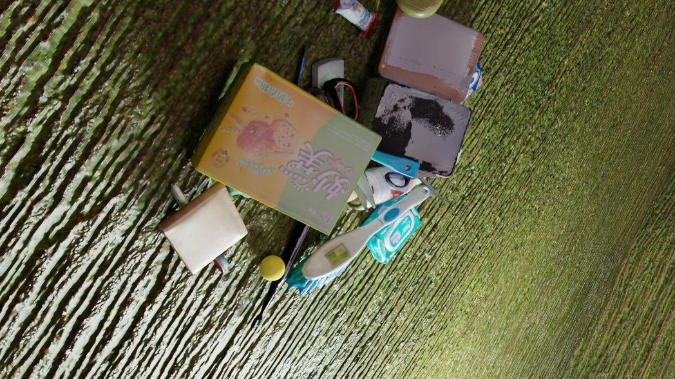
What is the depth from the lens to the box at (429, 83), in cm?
99.3
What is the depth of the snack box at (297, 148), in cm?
79.9
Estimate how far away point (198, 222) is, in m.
0.805
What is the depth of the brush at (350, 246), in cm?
104.6
